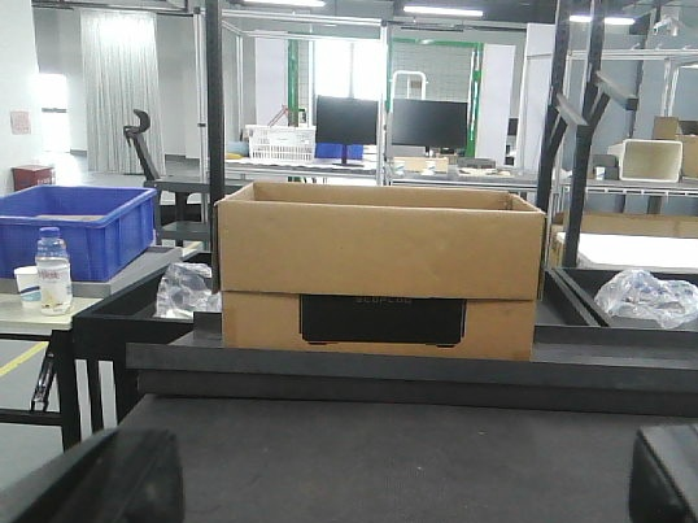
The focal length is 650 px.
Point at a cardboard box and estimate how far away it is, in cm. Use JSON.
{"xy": [379, 286], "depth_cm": 89.4}
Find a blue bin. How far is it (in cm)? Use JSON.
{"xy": [72, 223], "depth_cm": 145.2}
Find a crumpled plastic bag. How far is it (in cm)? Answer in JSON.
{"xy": [653, 299], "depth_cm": 166.0}
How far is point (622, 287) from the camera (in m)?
1.71
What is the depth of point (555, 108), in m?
1.79
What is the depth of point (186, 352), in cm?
88.5
